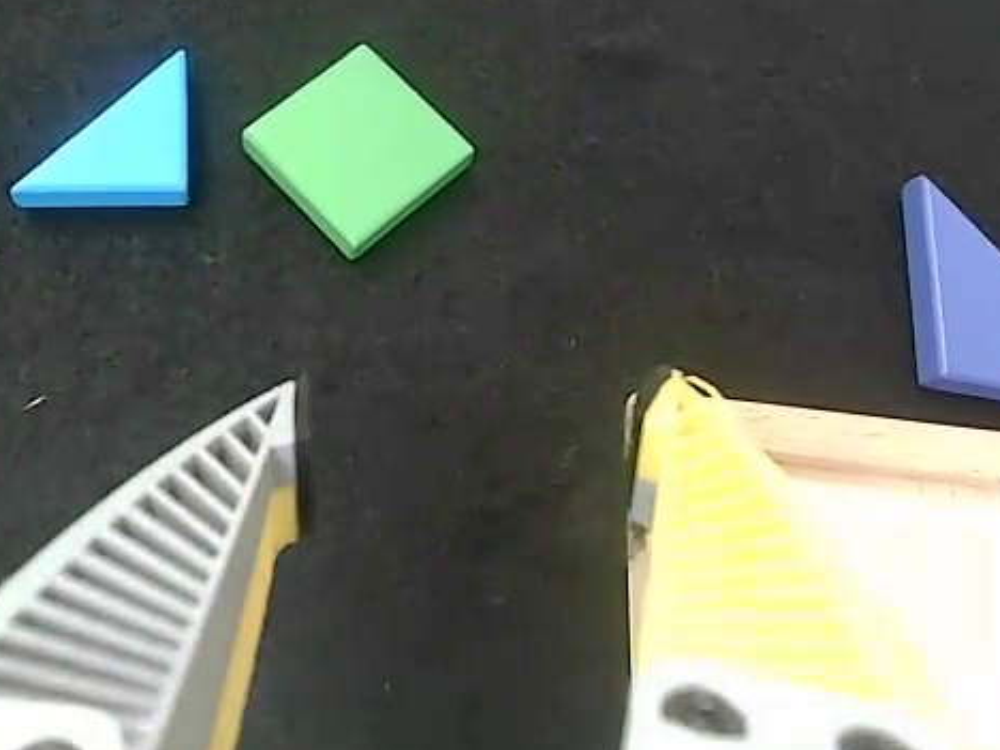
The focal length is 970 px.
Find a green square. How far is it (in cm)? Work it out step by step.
Location: (357, 150)
Edges: (301, 87), (415, 209)
Span in pixels = √((415 - 301)² + (209 - 87)²) = 167 px
Real span ≈ 3.5 cm
Depth = focal length × real span / span in pixels = 970 × 3.5 / 167 = 20.3 cm
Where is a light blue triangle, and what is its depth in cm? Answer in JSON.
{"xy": [116, 154], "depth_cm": 19.4}
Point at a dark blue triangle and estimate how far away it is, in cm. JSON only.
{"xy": [983, 306], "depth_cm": 20.2}
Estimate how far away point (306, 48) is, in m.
0.216
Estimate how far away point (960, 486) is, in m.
0.193
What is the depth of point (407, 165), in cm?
19.8
